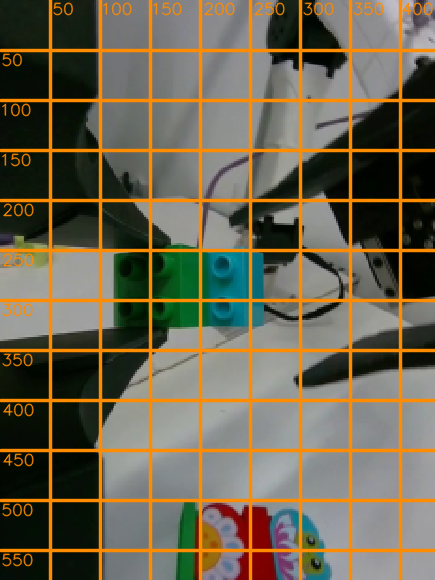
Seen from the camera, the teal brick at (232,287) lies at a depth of 141 mm.
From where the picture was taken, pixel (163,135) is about 1228 mm away.
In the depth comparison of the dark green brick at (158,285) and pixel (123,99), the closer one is the dark green brick at (158,285).
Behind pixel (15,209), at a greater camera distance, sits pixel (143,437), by 286 mm.
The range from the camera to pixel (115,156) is 1438 mm.
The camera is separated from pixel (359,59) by 318 mm.
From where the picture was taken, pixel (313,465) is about 361 mm away.
